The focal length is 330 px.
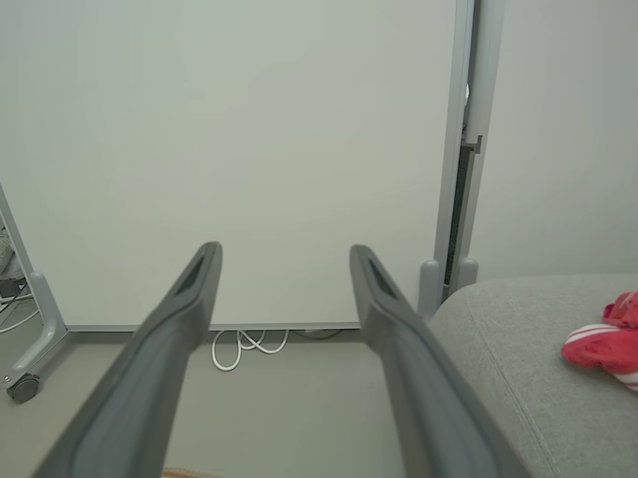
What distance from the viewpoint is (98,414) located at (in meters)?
0.052

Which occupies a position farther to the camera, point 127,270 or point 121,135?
point 127,270

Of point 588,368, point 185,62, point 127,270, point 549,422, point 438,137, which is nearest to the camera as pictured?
point 549,422

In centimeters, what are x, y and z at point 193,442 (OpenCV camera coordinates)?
(-24.4, 39.5, 60.1)

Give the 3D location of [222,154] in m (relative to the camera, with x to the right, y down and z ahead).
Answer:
(-0.194, -0.170, 0.635)

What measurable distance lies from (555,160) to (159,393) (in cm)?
77.7

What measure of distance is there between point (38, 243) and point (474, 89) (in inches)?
39.43

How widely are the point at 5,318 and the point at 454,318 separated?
4.413 feet

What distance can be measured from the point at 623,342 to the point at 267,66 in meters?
0.600

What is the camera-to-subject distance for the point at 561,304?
0.386 metres

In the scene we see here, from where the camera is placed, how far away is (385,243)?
72.0 cm

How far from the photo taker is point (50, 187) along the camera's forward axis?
0.654 meters

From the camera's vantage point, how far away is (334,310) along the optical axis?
2.587 feet

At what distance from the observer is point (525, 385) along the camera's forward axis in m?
0.305

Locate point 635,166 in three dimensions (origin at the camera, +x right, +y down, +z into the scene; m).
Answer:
(0.599, -0.137, 0.642)

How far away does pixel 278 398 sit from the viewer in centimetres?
69.9

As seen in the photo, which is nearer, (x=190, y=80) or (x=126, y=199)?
(x=190, y=80)

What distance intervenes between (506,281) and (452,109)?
32.9 cm

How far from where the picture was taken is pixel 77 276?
74.5 centimetres

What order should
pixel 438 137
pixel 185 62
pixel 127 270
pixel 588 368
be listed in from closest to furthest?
1. pixel 588 368
2. pixel 185 62
3. pixel 438 137
4. pixel 127 270

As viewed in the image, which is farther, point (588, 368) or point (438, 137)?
point (438, 137)

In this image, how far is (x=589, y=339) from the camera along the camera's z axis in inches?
11.50

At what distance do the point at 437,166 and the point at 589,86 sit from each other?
282 millimetres
